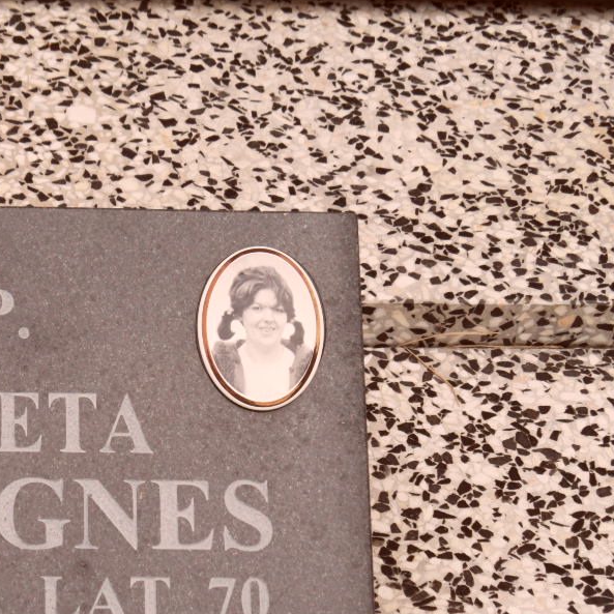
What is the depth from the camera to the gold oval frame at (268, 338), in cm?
168.5
